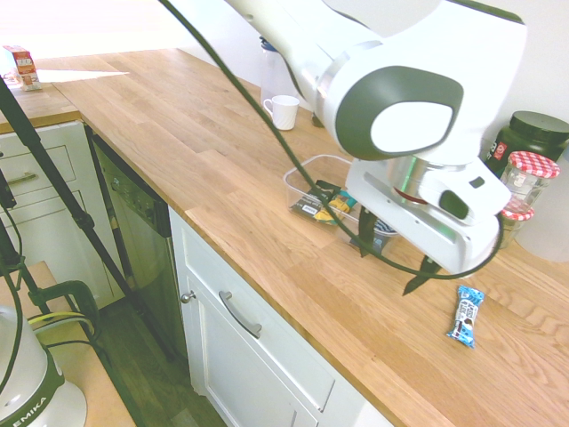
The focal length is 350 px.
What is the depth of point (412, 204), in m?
0.41
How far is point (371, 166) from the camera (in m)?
0.44
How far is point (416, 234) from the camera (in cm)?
42.1
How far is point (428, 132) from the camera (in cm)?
28.9
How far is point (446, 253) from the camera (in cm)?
39.4
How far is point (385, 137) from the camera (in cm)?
28.5
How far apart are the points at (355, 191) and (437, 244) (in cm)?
13.4
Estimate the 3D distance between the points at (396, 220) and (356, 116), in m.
0.20
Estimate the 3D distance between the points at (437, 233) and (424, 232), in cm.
1.8
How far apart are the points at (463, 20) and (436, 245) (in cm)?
23.1
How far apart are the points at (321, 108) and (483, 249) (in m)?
0.22
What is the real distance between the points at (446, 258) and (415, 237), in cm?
4.3
